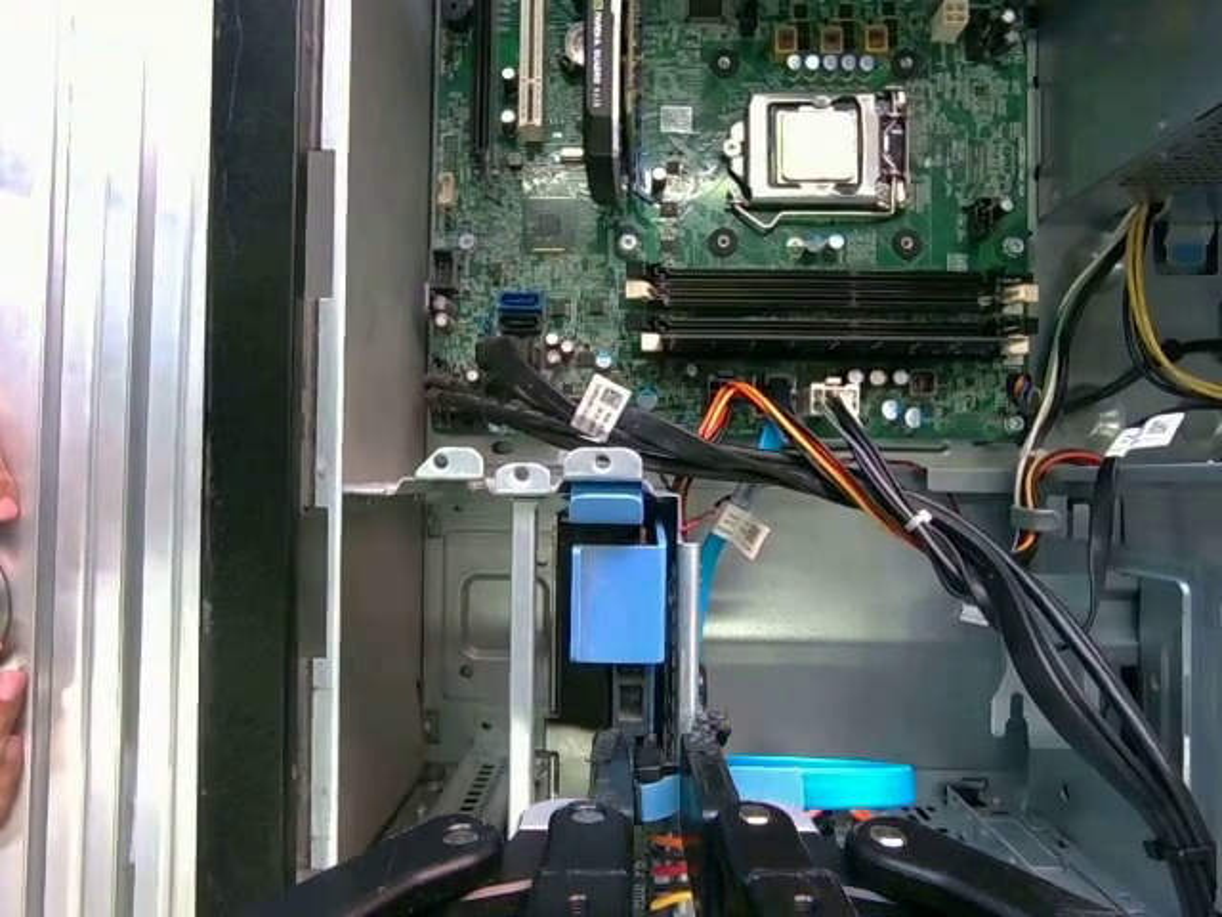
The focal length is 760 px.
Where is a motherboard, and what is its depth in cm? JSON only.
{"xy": [694, 195], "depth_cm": 30.9}
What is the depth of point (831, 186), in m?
0.30
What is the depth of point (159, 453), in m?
0.33
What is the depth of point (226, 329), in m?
0.15
